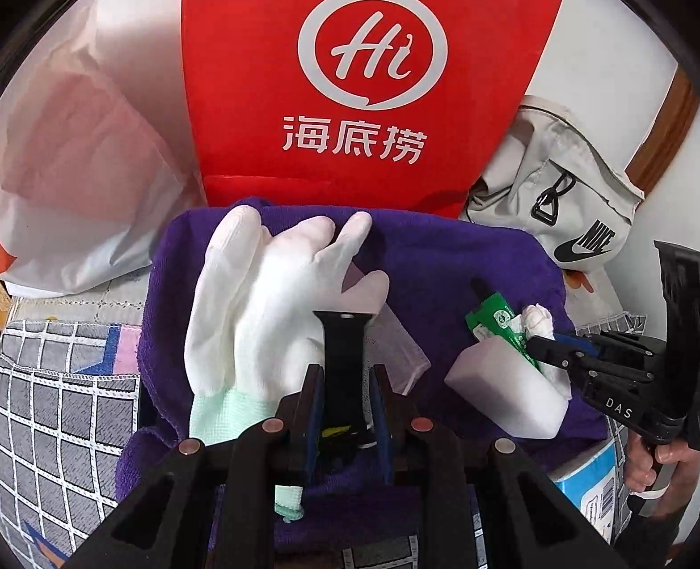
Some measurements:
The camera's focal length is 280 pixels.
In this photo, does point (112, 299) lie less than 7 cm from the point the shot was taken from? no
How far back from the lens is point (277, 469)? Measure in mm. 60 mm from the camera.
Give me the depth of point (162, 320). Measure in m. Roughly 0.130 m from the viewpoint.
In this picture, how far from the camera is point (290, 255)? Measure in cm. Depth: 13.2 cm.
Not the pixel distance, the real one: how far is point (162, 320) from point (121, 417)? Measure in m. That's roughly 0.077 m.
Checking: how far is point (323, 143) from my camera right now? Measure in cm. Roughly 16.5 cm from the viewpoint.
